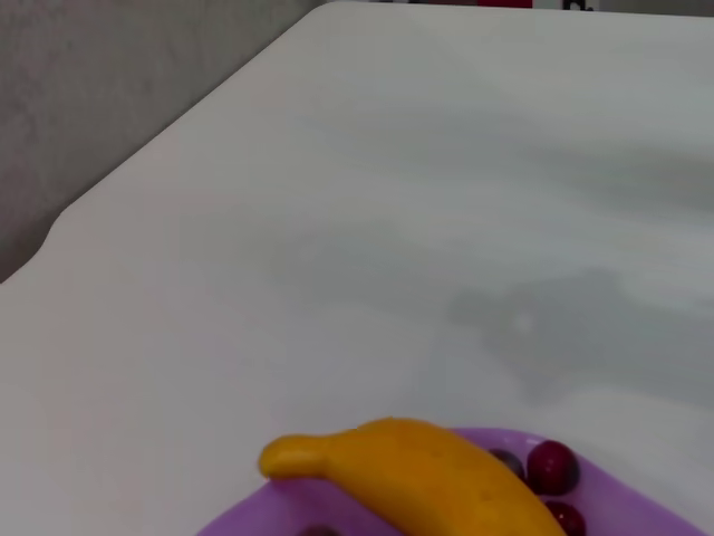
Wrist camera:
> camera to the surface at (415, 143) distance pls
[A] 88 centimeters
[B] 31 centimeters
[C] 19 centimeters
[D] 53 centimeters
[D]
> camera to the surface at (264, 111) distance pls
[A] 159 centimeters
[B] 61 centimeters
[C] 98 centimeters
[B]
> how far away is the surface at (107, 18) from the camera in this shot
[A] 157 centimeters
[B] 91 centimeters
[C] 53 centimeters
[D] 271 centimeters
[C]
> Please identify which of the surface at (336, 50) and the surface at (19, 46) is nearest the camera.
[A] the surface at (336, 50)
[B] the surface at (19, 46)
[B]
